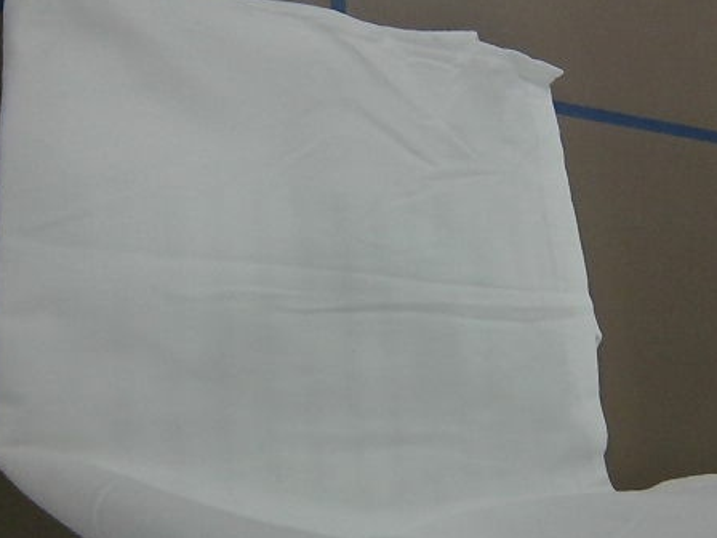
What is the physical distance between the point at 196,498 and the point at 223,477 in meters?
0.015

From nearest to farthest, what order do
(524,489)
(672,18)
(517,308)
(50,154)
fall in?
1. (50,154)
2. (524,489)
3. (517,308)
4. (672,18)

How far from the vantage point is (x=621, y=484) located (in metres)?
0.461

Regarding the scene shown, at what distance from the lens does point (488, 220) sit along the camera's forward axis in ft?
1.519

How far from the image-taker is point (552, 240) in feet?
1.575

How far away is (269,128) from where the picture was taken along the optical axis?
1.362 feet

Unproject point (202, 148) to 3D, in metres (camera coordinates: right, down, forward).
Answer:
(-0.081, -0.063, 0.397)

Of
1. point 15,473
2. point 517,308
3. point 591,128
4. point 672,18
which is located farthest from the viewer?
point 672,18

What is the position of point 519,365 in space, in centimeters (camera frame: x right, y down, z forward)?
(9.8, 5.9, 44.6)

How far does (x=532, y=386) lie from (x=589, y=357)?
0.052m

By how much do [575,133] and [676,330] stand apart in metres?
0.157

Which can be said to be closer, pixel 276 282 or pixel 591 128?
pixel 276 282

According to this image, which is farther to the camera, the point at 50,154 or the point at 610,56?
the point at 610,56

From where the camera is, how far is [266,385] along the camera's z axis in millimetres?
380

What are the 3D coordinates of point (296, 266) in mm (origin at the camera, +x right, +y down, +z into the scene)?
(-33, -1, 402)

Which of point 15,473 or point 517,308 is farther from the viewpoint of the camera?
point 517,308

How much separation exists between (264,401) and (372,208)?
0.414ft

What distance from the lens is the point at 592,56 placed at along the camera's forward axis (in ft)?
1.778

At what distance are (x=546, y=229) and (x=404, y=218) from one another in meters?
0.105

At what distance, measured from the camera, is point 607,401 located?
0.472 metres

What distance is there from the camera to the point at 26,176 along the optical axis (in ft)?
1.179

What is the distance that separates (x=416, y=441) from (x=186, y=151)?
0.645ft

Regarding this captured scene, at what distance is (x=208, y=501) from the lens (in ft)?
1.163
